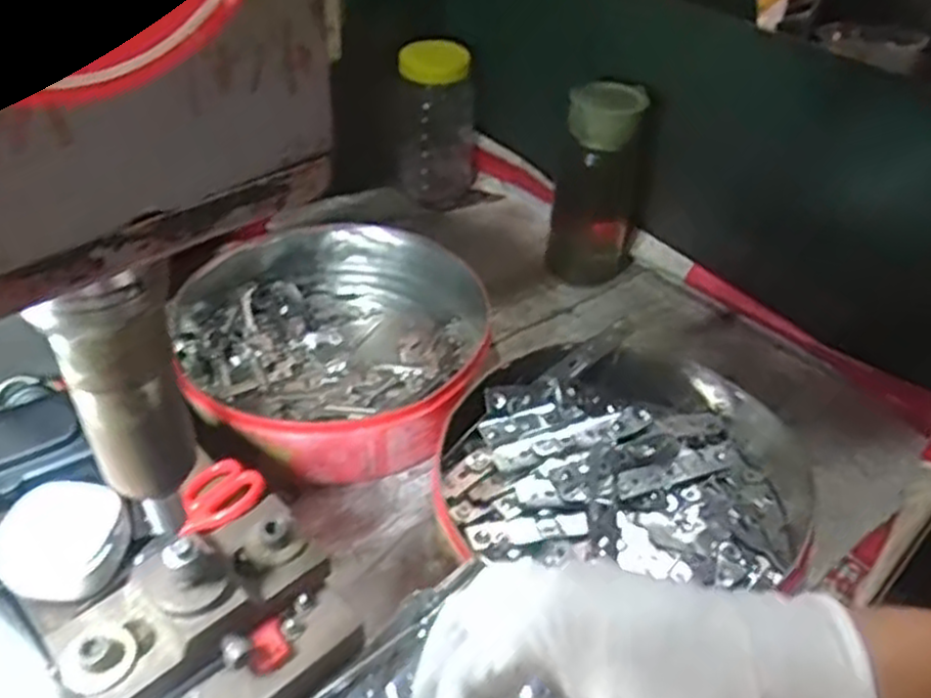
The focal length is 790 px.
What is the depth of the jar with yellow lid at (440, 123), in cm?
83.2
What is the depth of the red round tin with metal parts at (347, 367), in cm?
64.8
